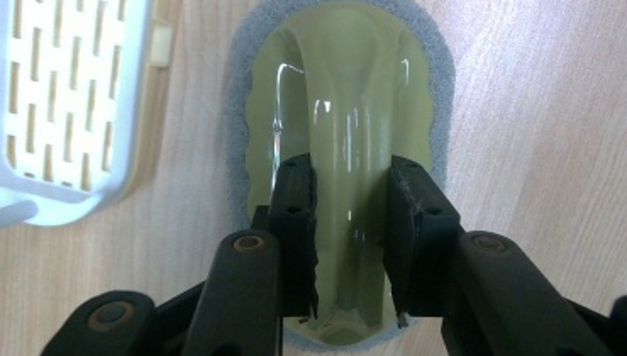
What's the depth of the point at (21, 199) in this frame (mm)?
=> 152mm
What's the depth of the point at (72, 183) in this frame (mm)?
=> 163mm
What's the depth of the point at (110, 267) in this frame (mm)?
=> 186mm
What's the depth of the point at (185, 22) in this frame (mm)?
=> 158mm
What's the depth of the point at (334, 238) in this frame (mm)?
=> 96mm
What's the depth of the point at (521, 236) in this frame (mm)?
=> 165mm
